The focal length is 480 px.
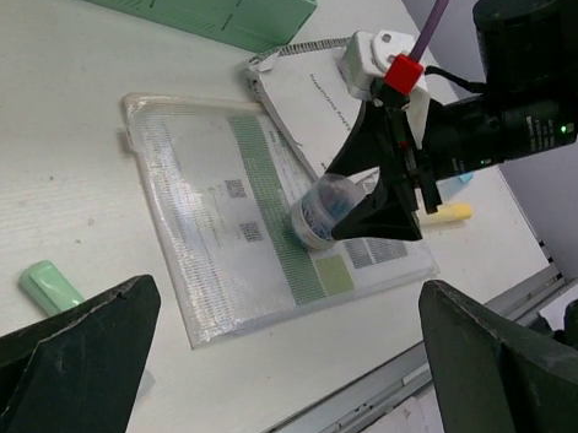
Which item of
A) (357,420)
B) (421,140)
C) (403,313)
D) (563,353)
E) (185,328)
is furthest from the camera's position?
(403,313)

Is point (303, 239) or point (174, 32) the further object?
point (174, 32)

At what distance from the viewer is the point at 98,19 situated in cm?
47.5

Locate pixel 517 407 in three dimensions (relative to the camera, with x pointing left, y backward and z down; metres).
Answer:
(-0.039, -0.079, 0.033)

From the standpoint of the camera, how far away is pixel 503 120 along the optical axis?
339 mm

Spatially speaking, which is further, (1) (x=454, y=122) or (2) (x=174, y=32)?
(2) (x=174, y=32)

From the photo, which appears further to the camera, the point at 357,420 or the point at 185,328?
the point at 357,420

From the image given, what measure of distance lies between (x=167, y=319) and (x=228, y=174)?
157 millimetres

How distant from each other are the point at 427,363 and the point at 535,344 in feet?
1.500

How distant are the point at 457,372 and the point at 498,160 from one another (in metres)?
0.285

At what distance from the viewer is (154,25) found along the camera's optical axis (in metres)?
0.512

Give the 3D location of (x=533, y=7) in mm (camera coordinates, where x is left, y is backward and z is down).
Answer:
(-150, -292, -128)

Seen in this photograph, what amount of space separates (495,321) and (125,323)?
0.092 m

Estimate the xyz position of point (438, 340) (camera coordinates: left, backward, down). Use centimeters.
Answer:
(-4.0, -12.6, 3.3)

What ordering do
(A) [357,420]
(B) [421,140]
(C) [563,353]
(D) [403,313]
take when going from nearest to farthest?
(C) [563,353] → (B) [421,140] → (A) [357,420] → (D) [403,313]

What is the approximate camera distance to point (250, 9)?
1.714ft

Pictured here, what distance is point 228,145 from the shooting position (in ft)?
1.598

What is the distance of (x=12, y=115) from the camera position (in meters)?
0.385

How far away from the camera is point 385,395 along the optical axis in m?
0.466

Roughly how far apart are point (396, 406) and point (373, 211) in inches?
8.22

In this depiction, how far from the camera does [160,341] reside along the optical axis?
14.49 inches

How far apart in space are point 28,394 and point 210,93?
45.7 cm

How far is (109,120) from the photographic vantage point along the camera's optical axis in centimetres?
43.1
